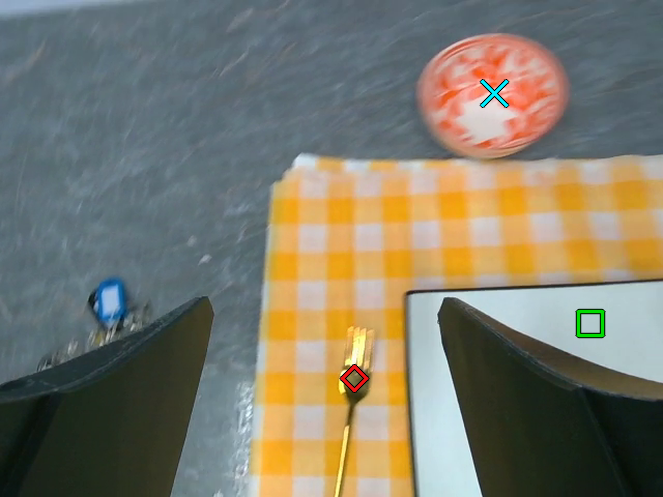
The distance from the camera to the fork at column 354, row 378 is three hundred thirty millimetres.
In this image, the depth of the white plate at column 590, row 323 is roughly three hundred four millimetres.
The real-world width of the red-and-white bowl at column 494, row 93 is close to one hundred seventeen millimetres.
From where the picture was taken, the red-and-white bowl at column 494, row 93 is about three hundred seventy millimetres away.
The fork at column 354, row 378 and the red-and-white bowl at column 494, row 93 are two hundred eighty-four millimetres apart.
